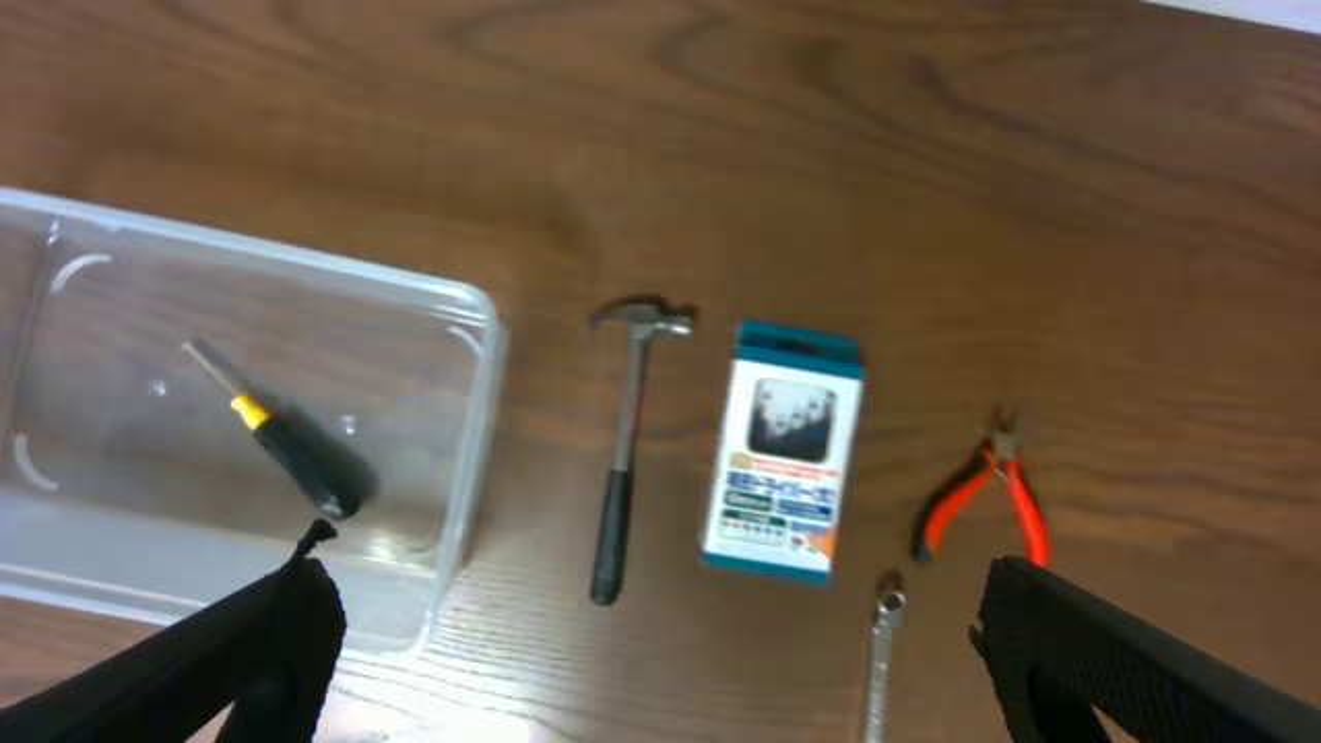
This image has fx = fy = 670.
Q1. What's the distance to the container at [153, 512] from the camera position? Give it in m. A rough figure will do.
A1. 0.41

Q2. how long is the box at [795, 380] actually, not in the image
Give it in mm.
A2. 149

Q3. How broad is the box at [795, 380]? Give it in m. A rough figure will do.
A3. 0.08

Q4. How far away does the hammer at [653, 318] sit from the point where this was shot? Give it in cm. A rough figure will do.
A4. 40

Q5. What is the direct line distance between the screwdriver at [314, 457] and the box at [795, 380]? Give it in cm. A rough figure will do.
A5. 29

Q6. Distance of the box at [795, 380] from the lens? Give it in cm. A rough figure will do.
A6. 40

